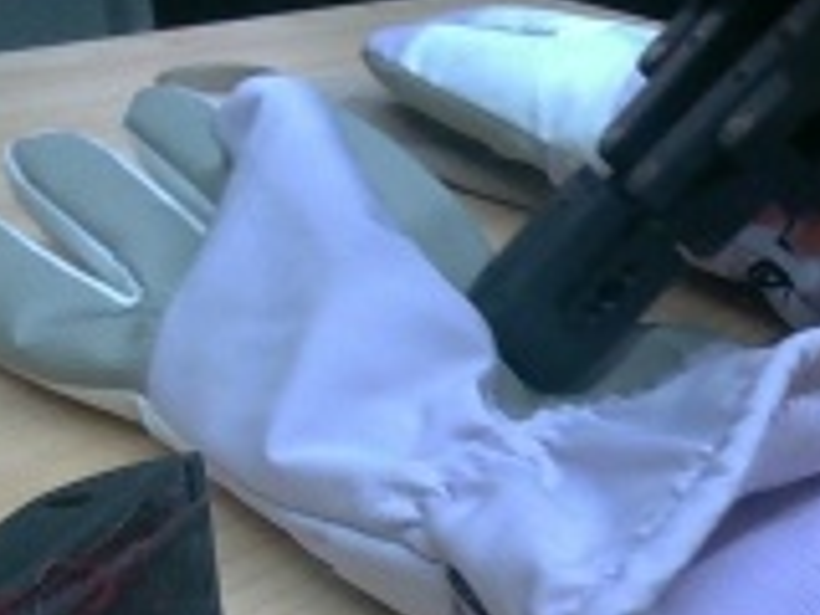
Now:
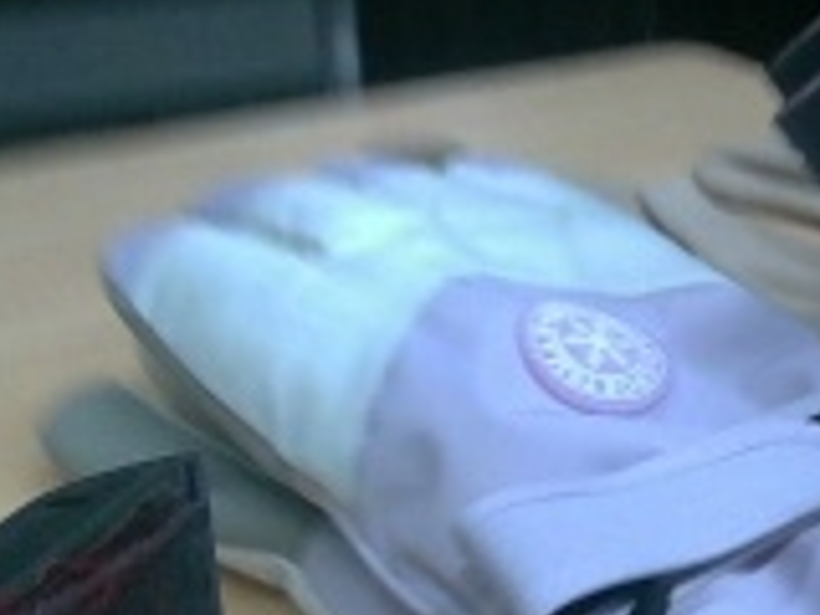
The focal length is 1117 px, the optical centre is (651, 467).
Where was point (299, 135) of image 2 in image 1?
[86, 57]
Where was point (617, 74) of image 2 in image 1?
[430, 3]
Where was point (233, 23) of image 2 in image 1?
[12, 7]
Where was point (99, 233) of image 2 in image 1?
out of view
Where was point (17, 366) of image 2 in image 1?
out of view
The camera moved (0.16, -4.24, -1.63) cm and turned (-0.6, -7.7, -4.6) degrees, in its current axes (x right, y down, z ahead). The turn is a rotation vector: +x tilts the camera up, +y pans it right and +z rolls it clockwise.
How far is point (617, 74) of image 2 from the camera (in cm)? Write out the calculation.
In image 1: (430, 3)
Lens distortion: small
Without the rotation = (430, 3) rotated by (0.6, 7.7, 4.6) degrees = (620, -14)
Disparity in y = -14 - 74 = -88 px
Pixels from centre = -14 - 467 = -481 px
Depth = (focal length · move down - pixels from centre · move ahead) / disparity = (1117 · (-4.24) - (-481) · (-1.63)) / (-88) = (-4736.08 - 784.03) / (-88) = -5520.11 / (-88) = 62.7 cm
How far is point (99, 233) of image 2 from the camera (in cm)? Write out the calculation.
In image 1: out of view, so can't triangulate
Depth by eye ≈ 40.8 cm
